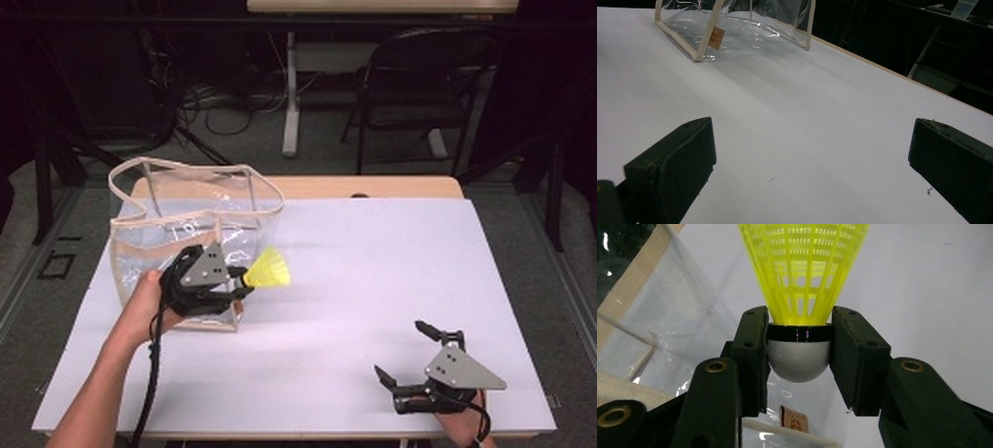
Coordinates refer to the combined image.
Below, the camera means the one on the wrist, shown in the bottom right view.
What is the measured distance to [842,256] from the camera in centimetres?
9.0

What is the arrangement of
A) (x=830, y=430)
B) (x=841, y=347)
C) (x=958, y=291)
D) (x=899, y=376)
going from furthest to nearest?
1. (x=958, y=291)
2. (x=830, y=430)
3. (x=841, y=347)
4. (x=899, y=376)

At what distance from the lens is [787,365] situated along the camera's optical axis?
3.92 inches

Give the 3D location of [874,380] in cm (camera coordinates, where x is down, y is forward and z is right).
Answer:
(1.4, 8.1, 2.5)

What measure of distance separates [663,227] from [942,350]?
46.5cm

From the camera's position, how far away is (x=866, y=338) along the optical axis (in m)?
0.08

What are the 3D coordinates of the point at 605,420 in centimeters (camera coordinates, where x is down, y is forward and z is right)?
(1.9, 5.6, -4.3)

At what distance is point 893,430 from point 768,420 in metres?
0.17

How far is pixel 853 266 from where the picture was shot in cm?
28.6

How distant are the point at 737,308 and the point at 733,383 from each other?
0.24m

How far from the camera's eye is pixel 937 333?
232mm

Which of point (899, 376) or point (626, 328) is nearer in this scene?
point (899, 376)

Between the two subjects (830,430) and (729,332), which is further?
(729,332)

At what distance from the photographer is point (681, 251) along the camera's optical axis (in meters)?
0.37

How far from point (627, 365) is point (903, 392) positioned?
32.7 cm

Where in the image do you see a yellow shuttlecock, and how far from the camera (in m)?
[804,252], 0.087 m

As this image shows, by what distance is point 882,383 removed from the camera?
8.1 cm

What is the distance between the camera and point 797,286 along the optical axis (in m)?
0.09
